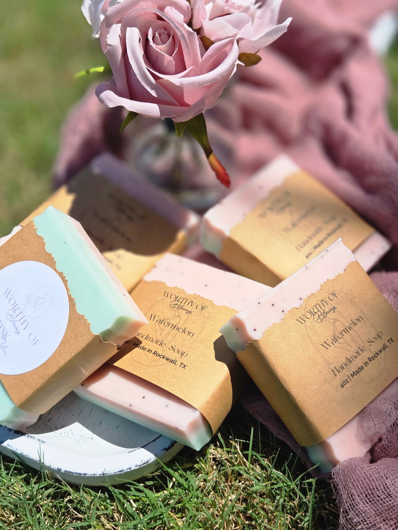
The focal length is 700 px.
- Could you estimate how far pixel <123, 36> is from the camera in cm? Just the number.
= 31.1
- Could you estimate how far the green rose leaf at <205, 145> is from the camera in cm? Just the number.
= 34.1
- Could you estimate how far the soap bar at <178, 352> is from the camera in cm? Just the number.
= 33.5
- Could you estimate how far pixel <320, 405> is from the camera in cm? Just the number.
= 31.6
